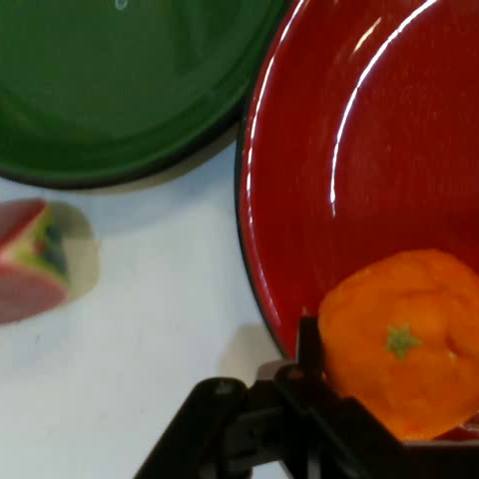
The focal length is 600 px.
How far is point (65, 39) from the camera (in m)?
0.28
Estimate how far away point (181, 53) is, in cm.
26.9
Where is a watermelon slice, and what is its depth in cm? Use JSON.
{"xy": [23, 261], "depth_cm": 21.7}
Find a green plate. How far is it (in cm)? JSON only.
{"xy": [101, 89], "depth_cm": 27.9}
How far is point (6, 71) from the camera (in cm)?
28.9
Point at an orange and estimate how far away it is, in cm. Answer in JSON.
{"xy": [415, 331], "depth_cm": 15.3}
